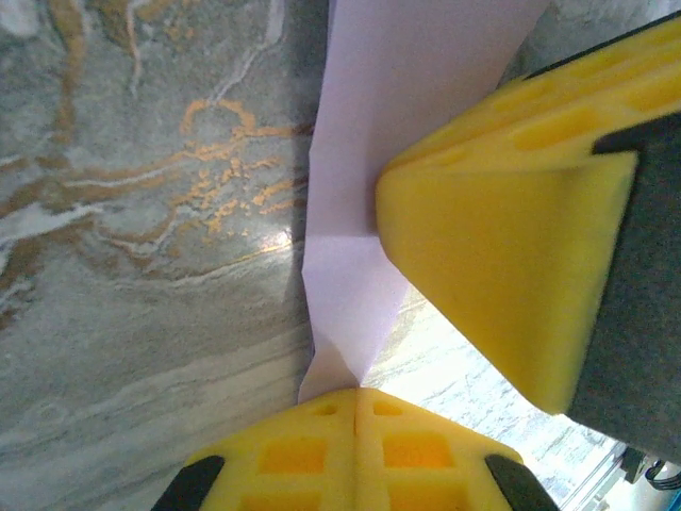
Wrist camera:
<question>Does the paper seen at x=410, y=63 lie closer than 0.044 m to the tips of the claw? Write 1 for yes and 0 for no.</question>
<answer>0</answer>
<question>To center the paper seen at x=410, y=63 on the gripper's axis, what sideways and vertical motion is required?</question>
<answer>right 0.009 m; up 0.071 m</answer>
